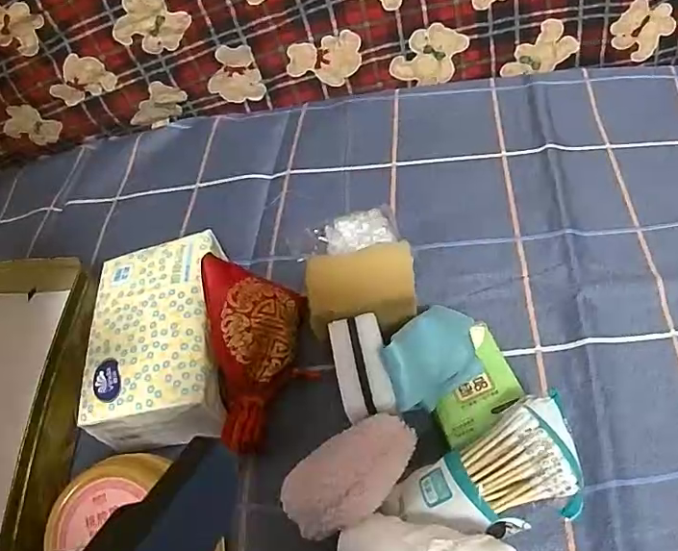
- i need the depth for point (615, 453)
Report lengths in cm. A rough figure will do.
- Point (615, 453) sits about 29 cm away.
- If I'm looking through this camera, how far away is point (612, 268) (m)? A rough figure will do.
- Approximately 0.37 m.
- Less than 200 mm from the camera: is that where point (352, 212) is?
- no
